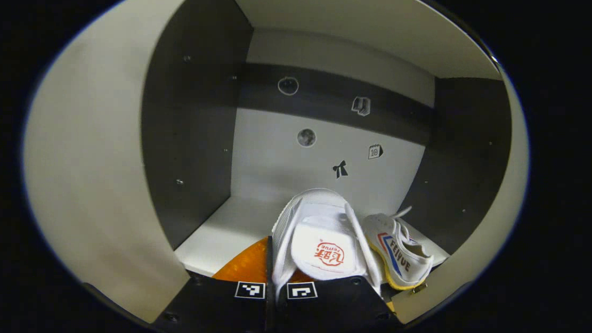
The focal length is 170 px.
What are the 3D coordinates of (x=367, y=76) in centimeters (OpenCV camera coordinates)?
(14.5, -19.8, 27.2)

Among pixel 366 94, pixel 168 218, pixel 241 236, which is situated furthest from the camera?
pixel 366 94

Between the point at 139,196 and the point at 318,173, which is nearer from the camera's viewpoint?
the point at 139,196

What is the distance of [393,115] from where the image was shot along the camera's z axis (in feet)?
1.011

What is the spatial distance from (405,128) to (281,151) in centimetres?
28.7

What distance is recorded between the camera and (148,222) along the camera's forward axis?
0.286 feet

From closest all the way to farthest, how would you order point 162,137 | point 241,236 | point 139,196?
point 139,196
point 162,137
point 241,236

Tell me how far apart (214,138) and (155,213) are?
0.509 feet

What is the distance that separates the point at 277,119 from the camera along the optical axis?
12.19 inches

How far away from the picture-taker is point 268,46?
23.9cm

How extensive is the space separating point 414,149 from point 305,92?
11.74 inches

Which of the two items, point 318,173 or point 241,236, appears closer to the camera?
point 241,236

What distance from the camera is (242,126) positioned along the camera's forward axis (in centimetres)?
31.5

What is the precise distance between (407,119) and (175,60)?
1.365 ft

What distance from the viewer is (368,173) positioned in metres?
0.368

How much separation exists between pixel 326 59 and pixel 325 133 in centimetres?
16.7

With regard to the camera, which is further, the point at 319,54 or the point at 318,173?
the point at 318,173

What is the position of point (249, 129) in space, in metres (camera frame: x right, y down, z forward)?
(-0.091, -0.082, 0.317)

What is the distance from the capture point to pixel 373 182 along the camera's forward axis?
0.379 m

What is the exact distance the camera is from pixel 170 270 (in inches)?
4.18

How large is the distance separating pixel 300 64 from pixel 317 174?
0.256 m

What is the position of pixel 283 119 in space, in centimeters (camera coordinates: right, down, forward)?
(-2.3, -10.1, 31.1)

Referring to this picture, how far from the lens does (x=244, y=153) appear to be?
33.9cm
